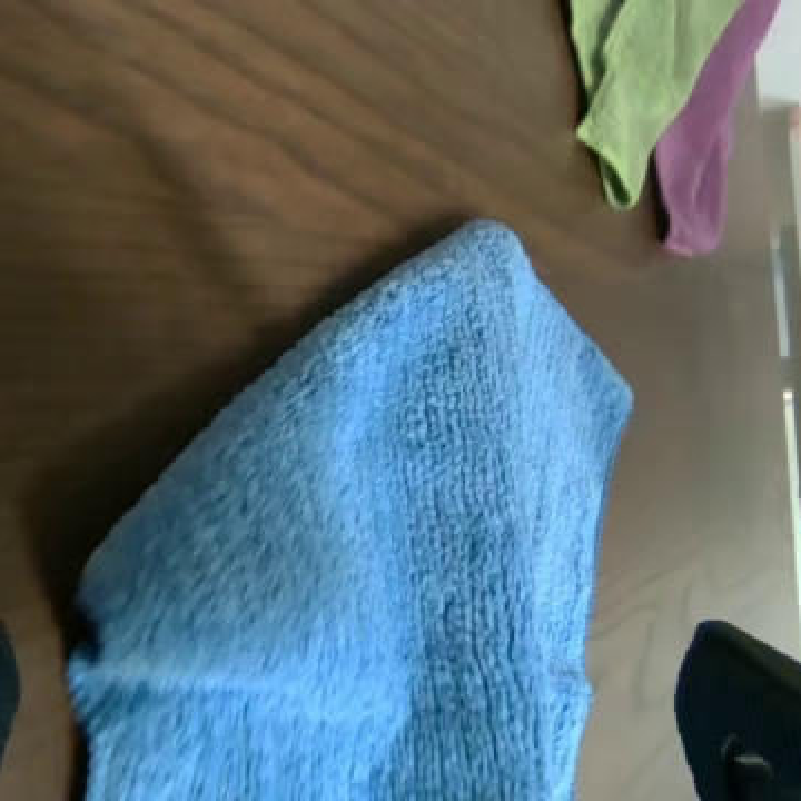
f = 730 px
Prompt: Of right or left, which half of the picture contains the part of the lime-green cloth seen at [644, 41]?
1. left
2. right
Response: 2

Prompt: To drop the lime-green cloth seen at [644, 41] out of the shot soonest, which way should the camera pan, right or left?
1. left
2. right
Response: 1

